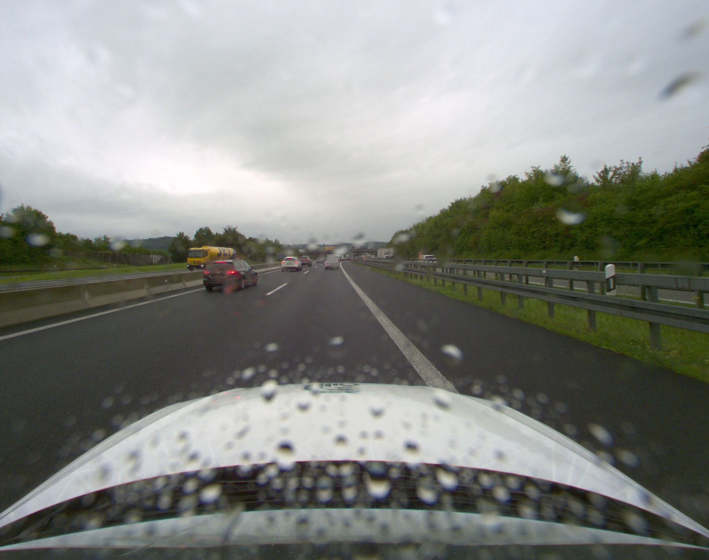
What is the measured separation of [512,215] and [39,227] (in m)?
77.5

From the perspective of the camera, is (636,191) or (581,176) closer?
(636,191)

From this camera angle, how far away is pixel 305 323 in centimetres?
780

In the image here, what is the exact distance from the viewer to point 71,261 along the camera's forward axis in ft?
226

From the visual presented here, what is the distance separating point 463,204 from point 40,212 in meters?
79.9

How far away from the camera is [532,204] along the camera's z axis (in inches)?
1716

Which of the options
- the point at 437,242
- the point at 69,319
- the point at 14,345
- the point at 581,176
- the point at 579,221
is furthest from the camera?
the point at 437,242

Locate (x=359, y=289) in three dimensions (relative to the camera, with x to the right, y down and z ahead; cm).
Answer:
(17, 39, 1621)

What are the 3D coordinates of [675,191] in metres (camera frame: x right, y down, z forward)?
(21.96, -6.11, 24.96)

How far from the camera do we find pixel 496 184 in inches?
2539

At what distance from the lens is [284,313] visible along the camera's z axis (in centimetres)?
938

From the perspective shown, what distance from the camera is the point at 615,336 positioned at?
6893 mm

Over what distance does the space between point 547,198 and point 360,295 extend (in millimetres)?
37666

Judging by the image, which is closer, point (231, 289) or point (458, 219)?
point (231, 289)

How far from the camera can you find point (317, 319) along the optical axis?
8.30 metres

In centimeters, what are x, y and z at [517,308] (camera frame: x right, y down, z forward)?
(402, 67, 894)

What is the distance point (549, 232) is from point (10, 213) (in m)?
81.9

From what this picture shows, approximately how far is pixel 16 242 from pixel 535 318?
73702mm

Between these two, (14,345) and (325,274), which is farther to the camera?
(325,274)

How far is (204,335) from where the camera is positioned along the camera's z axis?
21.7 ft

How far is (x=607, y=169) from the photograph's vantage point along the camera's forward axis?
116ft

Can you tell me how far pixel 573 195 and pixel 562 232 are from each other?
6052 millimetres

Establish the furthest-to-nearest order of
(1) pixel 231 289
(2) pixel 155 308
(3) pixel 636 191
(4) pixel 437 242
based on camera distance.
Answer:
1. (4) pixel 437 242
2. (3) pixel 636 191
3. (1) pixel 231 289
4. (2) pixel 155 308
